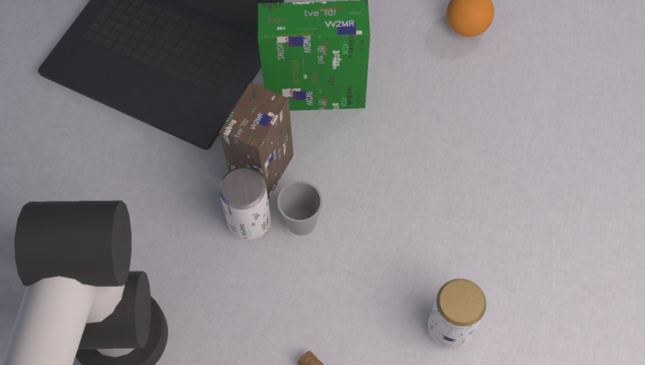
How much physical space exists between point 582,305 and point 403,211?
296mm

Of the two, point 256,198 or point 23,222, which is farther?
point 256,198

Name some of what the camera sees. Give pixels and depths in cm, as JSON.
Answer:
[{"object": "cup", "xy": [300, 206], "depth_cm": 132.3}]

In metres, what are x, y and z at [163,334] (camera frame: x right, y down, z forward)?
(-0.224, 0.213, 1.216)

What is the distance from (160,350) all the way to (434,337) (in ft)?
1.269

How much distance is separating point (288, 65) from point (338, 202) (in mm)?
223

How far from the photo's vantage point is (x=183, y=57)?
144.1cm

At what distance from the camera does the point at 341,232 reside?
4.316 ft

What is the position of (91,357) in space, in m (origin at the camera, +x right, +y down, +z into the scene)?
(-0.320, 0.242, 1.200)

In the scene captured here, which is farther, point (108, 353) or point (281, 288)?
point (281, 288)

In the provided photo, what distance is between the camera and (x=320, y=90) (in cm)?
135.4

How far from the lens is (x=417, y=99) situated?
1.416m

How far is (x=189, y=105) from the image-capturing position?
140.1cm

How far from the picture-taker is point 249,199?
1.206 metres

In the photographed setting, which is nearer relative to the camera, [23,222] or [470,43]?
[23,222]

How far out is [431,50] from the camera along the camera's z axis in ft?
4.783

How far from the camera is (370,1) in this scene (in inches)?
59.20

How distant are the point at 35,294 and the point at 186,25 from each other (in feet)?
2.056
